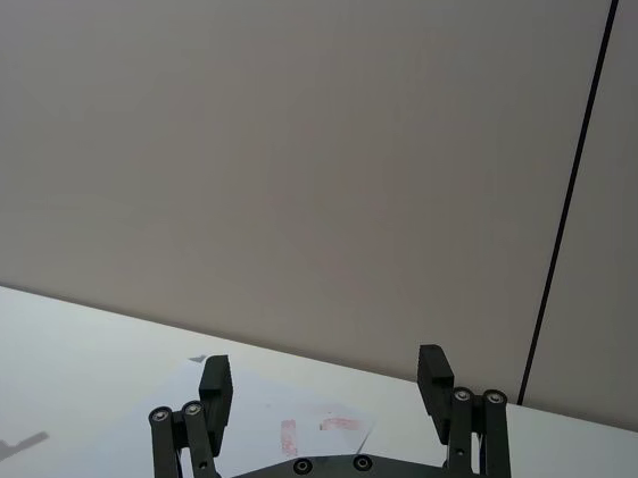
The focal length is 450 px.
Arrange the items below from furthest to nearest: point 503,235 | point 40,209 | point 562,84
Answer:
point 40,209
point 503,235
point 562,84

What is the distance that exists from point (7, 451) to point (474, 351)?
1.432ft

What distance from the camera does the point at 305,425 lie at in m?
0.402

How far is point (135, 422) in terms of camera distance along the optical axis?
1.284 feet

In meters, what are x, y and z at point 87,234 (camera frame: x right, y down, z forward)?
(-0.310, -0.006, 0.592)

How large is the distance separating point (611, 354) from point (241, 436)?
0.354 m

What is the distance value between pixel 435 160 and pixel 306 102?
14.2 cm

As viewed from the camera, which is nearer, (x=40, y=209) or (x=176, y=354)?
(x=176, y=354)

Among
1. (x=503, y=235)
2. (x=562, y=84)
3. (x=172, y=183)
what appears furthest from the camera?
(x=172, y=183)

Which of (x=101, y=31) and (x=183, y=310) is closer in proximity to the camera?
(x=101, y=31)

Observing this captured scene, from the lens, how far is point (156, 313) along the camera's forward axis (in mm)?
586

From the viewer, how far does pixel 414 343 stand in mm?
482

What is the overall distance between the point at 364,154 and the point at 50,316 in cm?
42.2

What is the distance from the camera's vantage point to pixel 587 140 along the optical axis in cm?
38.6

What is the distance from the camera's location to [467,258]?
1.452 ft

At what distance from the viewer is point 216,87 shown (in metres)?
0.483

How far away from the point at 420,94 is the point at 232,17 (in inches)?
8.21

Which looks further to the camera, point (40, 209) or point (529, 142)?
point (40, 209)

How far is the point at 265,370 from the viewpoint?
468 millimetres

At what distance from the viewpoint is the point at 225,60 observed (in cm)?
47.2

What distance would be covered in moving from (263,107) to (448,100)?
0.615 feet

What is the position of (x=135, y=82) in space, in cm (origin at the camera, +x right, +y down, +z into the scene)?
(-21.0, -18.0, 51.2)

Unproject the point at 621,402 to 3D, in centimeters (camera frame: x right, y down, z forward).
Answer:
(29.4, 16.0, 42.9)
